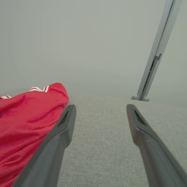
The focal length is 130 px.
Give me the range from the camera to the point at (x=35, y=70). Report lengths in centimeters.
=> About 75.7 cm
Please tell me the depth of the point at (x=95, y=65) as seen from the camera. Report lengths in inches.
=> About 28.2 in
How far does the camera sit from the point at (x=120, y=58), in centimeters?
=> About 68.8 cm
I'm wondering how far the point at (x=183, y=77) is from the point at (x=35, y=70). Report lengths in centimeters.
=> About 85.0 cm
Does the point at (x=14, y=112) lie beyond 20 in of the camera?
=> No
